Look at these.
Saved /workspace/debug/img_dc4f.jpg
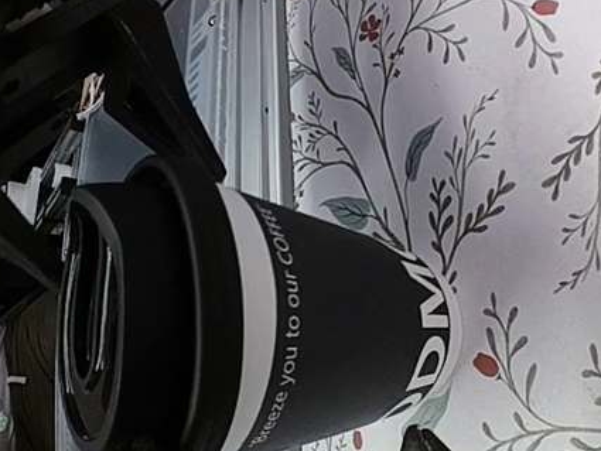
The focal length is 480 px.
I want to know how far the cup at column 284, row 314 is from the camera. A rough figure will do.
Roughly 101mm.

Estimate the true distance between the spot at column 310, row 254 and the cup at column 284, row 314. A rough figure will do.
Roughly 20mm.

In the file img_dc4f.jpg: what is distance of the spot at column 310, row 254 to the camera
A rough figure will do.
Roughly 116mm.

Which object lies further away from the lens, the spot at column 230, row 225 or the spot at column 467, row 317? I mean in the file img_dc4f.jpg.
The spot at column 467, row 317.

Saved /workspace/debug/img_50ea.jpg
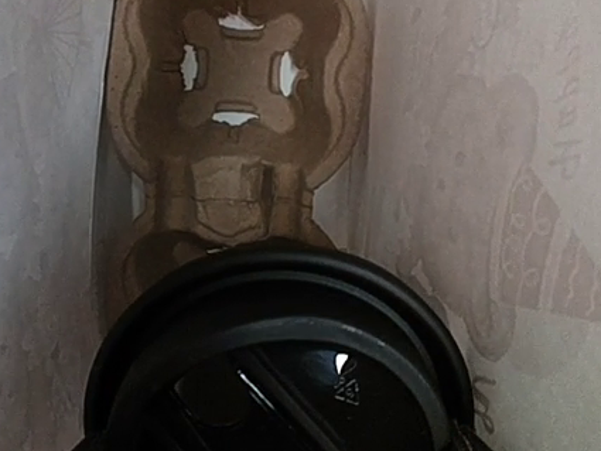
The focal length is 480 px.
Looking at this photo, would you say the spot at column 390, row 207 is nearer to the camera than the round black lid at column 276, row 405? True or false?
False.

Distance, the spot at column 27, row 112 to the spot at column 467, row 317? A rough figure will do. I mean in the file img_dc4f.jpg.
Roughly 191mm.

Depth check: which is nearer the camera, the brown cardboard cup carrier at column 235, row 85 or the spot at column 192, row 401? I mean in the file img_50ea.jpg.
The spot at column 192, row 401.

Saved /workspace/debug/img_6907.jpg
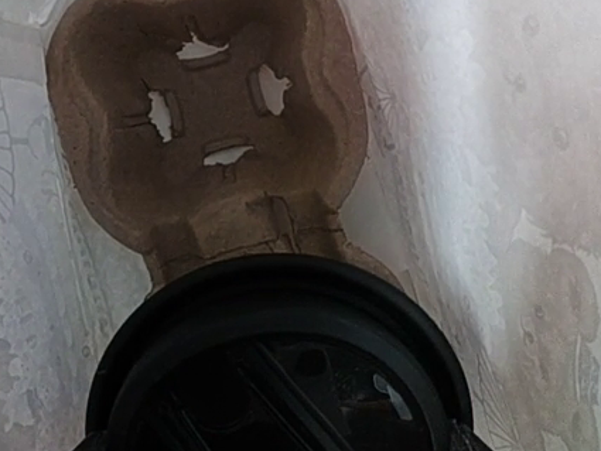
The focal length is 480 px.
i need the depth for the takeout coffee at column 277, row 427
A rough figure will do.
Roughly 83mm.

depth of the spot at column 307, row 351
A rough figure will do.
Roughly 82mm.

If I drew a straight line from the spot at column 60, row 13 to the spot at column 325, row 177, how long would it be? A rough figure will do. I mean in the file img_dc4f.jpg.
Roughly 144mm.

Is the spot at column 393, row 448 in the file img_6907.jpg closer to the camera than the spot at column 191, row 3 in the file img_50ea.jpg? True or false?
True.

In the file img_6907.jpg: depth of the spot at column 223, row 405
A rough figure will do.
Roughly 83mm.

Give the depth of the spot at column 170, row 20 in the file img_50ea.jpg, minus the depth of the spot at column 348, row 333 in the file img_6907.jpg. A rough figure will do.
74mm.

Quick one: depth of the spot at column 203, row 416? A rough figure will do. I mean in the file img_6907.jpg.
Roughly 83mm.

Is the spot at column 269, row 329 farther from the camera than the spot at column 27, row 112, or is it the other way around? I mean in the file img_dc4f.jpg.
The spot at column 27, row 112.

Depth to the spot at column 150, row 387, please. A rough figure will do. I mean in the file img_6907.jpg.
Roughly 78mm.

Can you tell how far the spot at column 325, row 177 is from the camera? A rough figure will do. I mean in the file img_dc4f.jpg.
Roughly 238mm.

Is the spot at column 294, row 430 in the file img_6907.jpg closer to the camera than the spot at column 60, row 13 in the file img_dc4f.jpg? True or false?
True.

